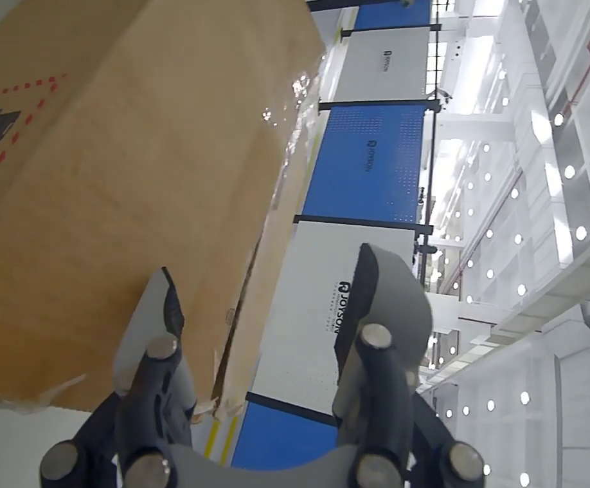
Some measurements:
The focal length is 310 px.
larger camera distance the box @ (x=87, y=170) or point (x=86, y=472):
The box @ (x=87, y=170)
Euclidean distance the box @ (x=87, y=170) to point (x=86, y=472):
0.095 meters
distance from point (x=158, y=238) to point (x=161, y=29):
0.097 meters
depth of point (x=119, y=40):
0.118 meters
